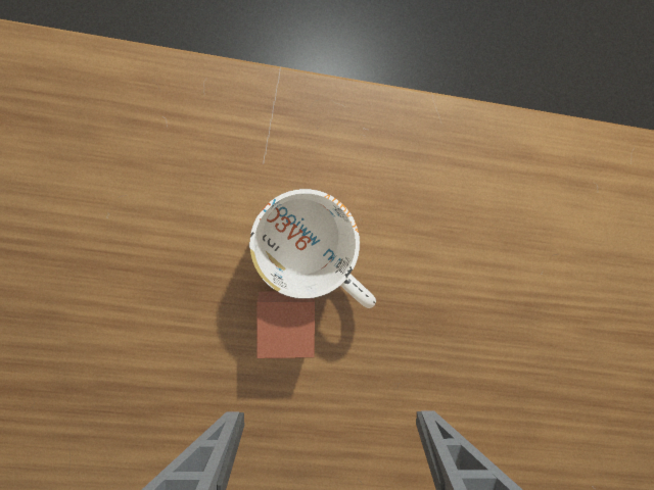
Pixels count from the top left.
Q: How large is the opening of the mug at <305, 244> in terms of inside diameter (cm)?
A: 7
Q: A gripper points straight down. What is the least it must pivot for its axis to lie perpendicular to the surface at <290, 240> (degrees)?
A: 0
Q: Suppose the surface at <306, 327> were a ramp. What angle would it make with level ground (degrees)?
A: 0
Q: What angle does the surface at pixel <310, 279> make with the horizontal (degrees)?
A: 84
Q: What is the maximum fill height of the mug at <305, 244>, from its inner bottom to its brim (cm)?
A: 6
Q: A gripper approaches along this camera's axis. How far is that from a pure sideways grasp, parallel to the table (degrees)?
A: 82
